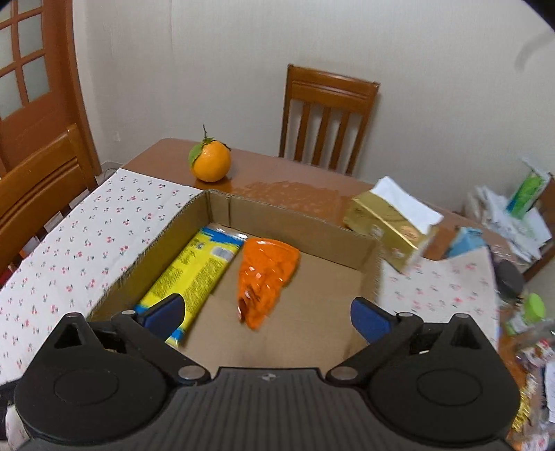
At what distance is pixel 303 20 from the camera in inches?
30.50

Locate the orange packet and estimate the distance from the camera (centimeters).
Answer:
(267, 273), 31.2 centimeters

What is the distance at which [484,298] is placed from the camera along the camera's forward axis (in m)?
0.282

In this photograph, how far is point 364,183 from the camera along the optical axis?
0.533 m

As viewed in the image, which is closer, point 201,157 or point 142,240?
point 142,240

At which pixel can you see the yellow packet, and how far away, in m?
[194, 270], 0.306 m

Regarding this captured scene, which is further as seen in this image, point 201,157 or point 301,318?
point 201,157

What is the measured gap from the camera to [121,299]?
24.2 cm

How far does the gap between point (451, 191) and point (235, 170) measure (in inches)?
43.55

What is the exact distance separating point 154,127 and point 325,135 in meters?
1.068

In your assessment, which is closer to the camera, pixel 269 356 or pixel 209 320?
pixel 269 356

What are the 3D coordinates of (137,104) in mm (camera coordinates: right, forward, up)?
(-830, 1334, 847)

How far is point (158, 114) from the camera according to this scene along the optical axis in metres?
1.344

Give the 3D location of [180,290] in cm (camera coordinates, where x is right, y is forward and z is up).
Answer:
(-10.1, 28.2, -6.0)

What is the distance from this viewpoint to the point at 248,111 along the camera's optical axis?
1.165m

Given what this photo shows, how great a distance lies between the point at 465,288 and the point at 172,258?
17.50 inches

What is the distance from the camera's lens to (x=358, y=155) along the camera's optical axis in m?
1.127

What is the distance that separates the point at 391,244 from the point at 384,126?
0.867 meters

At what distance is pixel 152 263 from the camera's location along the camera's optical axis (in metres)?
0.283

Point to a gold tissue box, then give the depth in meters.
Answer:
(392,229), 0.345 meters
